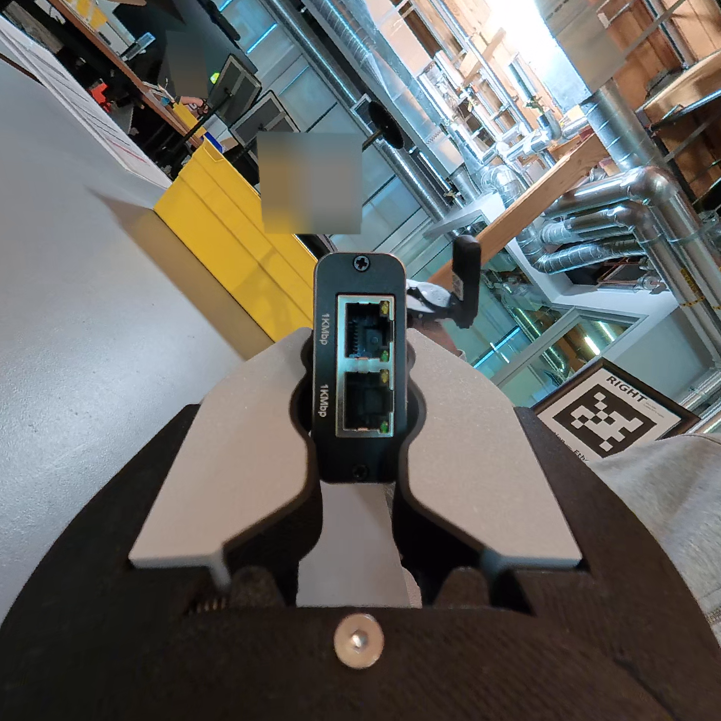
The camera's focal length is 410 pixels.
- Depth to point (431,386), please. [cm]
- Around 9.8 cm.
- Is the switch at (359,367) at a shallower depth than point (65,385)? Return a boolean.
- True
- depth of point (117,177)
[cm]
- Around 46.2 cm.
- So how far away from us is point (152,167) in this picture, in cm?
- Around 68.6 cm.
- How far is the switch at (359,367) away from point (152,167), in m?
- Around 0.750 m.
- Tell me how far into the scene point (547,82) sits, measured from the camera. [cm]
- Around 252.0 cm.
